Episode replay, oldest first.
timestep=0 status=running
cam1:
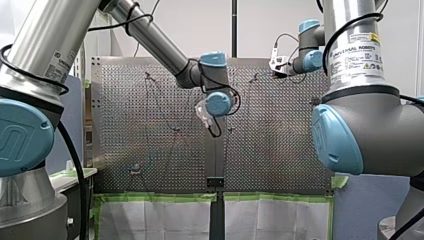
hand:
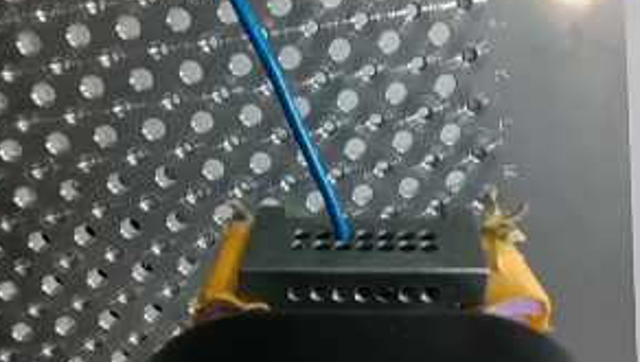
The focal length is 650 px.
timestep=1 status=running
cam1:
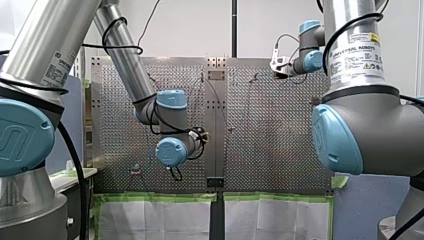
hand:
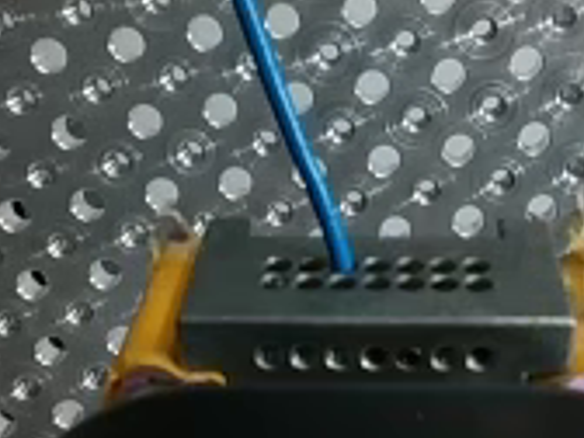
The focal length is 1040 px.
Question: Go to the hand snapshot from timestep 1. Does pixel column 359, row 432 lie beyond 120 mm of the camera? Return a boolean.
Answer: False

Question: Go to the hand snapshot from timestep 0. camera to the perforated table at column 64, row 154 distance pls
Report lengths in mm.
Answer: About 280 mm

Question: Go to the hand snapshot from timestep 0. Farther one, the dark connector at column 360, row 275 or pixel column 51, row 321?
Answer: Pixel column 51, row 321

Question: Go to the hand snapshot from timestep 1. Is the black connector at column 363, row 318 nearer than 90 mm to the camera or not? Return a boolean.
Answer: False

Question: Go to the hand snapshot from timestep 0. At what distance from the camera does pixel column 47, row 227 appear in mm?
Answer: About 288 mm

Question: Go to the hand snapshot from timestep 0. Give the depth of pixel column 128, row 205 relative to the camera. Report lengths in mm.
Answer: About 284 mm

